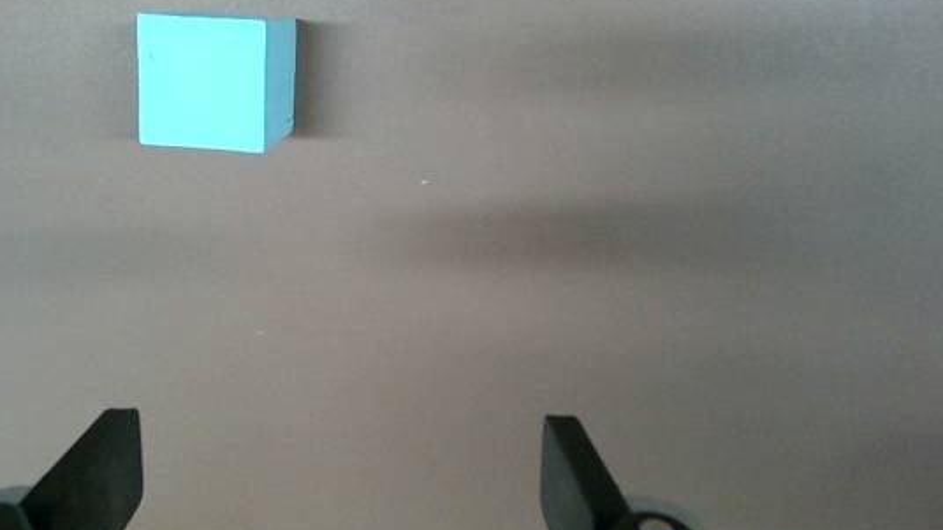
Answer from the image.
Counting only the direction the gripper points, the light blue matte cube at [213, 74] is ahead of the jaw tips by 146 mm.
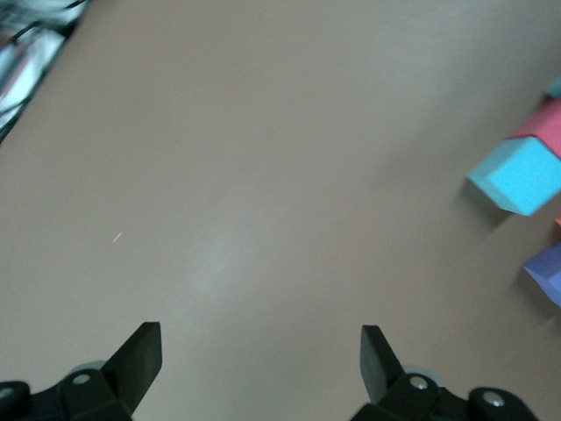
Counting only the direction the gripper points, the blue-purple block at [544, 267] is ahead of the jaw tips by 220 mm.
